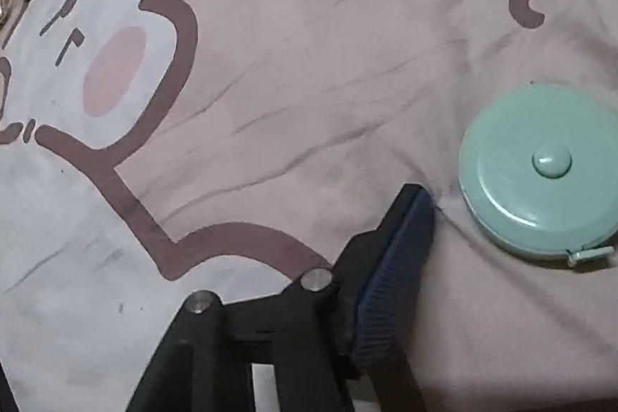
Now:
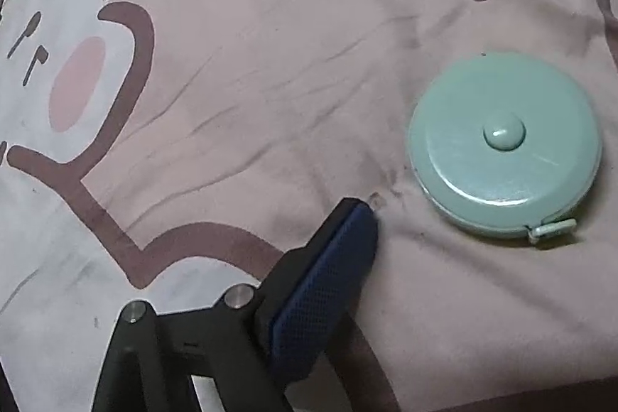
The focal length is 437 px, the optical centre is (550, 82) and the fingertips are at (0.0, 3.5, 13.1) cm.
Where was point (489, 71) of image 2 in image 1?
[539, 101]
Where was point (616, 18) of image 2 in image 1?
out of view
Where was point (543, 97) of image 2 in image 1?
[589, 130]
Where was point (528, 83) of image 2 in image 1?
[576, 116]
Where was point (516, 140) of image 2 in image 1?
[563, 168]
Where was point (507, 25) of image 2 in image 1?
[556, 55]
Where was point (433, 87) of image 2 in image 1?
[485, 112]
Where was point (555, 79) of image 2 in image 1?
[602, 113]
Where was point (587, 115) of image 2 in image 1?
out of view
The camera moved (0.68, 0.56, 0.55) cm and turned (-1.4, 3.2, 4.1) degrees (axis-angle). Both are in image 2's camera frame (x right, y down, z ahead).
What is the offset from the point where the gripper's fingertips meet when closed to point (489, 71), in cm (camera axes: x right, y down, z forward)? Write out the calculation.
Match in image 1: (539, 101)
Lens distortion: small
Corrected for the turn = (539, 101) rotated by (1.4, -3.2, -4.1) degrees = (516, 92)
Shift in x = 516 - 489 = 27 px
Pixels from centre = 516 - 550 = -34 px
Depth = (focal length · move right - pixels from centre · move ahead) / shift = (437 · 0.68 - (-34) · 0.55) / 27 = (297.16 - (-18.7)) / 27 = 315.86 / 27 = 11.7 cm
Right of the camera = (x - centre x) · depth / focal length = (489 - 550) · 11.7 / 437 = -1.6 cm
Down from the camera = (y - centre y) · depth / focal length = (71 - 82) · 11.7 / 437 = -0.3 cm
From the fingertips = (right, down, depth) - fingertips = (-1.6, -0.3, 11.7) - (0.0, 3.5, 13.1) = (-1.6, -3.8, -1.4) cm
Would the fingertips close on that exact spot? no
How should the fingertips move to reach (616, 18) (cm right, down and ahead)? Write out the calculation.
Match in image 1: out of view, so can't triangulate
Depth by eye ≈ 14.0 cm
Right of the camera = (x - centre x) · depth / focal length = (616 - 550) · 14.0 / 437 = 2.1 cm
Down from the camera = (y - centre y) · depth / focal length = (18 - 82) · 14.0 / 437 = -2.1 cm
From the fingertips = (right, down, depth) - fingertips = (2.1, -2.1, 14.0) - (0.0, 3.5, 13.1) = (2.1, -5.6, 0.9) cm
Would the fingertips close on that exact spot? no
